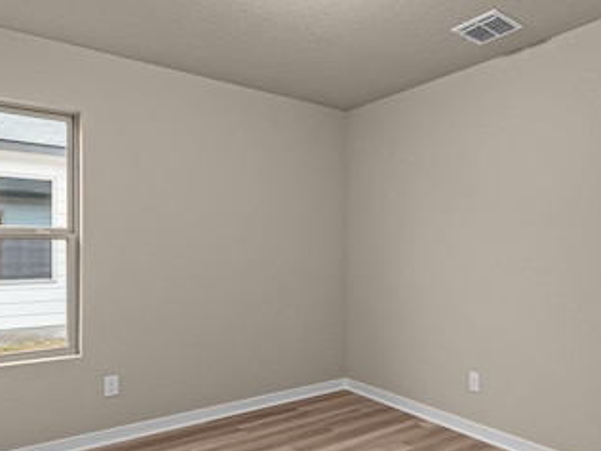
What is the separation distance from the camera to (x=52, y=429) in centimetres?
346

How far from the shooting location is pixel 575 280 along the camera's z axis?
2.68 metres

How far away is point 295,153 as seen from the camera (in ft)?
14.8

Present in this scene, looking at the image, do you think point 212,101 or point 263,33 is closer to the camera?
point 263,33

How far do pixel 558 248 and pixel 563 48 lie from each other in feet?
3.88

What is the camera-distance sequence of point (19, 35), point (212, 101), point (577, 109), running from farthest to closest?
point (212, 101)
point (19, 35)
point (577, 109)

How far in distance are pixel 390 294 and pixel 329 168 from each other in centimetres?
130

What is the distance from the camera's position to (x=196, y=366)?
13.0 ft

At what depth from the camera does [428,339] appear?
12.4 feet

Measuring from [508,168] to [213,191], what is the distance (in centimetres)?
221

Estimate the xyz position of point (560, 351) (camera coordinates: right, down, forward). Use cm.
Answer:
(155, 75, 275)

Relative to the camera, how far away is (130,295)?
148 inches

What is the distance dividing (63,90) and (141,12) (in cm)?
88

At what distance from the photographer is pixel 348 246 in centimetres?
473

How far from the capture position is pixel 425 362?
379 centimetres

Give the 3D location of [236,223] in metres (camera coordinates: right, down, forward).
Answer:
(-0.46, -0.01, 4.20)

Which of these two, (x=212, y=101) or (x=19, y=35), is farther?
(x=212, y=101)

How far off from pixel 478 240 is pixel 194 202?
212 cm

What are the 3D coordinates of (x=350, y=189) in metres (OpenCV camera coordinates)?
(0.50, -0.33, 4.72)

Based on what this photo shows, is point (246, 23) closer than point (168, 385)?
Yes

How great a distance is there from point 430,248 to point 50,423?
276cm

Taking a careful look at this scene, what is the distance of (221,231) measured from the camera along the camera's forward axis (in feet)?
13.6

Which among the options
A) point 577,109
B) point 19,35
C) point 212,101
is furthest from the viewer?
point 212,101
